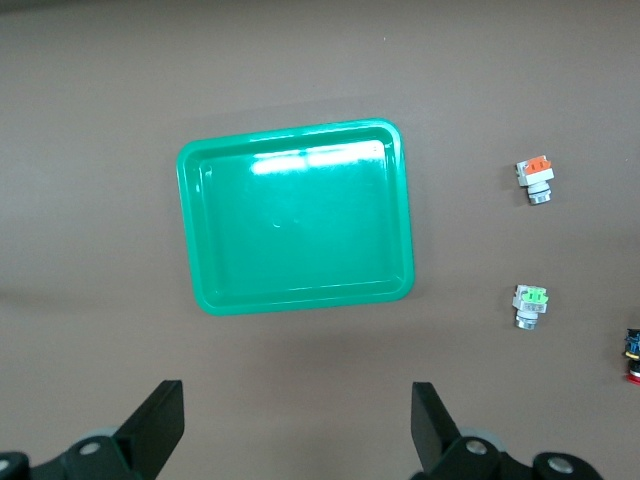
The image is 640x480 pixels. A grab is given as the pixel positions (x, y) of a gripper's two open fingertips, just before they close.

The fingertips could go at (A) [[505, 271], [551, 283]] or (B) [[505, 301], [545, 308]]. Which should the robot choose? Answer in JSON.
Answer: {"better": "B", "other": "slips"}

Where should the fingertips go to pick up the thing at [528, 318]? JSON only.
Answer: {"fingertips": [[519, 330], [540, 281]]}

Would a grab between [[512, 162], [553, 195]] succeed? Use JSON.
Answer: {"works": true}

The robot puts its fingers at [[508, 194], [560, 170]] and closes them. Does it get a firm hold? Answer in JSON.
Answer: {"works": true}

